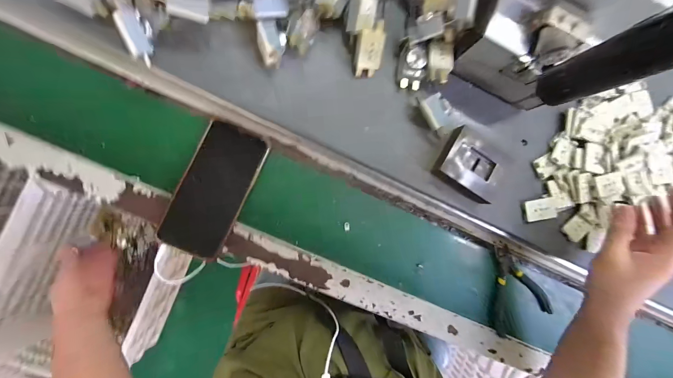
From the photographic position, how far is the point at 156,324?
0.897 m

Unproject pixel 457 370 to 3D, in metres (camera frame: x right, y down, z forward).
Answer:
(0.303, 0.455, 0.715)

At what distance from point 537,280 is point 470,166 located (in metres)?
0.221

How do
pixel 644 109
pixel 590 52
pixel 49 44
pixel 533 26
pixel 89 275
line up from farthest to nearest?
pixel 89 275, pixel 644 109, pixel 49 44, pixel 533 26, pixel 590 52

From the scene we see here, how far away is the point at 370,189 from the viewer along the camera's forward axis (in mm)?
380

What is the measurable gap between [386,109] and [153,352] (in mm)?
1265

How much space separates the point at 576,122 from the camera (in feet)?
1.212

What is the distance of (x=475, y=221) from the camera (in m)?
0.378

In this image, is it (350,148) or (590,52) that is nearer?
(590,52)

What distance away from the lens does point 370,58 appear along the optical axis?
0.328 m

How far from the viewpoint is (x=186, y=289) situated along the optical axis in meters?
1.180

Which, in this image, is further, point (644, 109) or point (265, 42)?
point (644, 109)

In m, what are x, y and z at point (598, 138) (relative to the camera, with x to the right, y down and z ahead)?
(0.336, -0.065, 0.364)

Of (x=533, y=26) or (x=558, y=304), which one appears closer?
(x=533, y=26)

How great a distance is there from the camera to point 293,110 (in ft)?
1.154

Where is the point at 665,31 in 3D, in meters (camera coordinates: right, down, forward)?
(0.212, -0.102, 0.184)

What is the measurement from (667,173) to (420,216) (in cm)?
32.6

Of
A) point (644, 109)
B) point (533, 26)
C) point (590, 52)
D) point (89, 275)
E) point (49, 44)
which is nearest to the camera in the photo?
point (590, 52)

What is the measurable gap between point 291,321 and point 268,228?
0.446 feet

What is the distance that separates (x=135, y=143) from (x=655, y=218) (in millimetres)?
640

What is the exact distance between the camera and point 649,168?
1.204 ft

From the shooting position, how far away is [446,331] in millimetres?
392

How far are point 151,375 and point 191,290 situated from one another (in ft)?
1.013
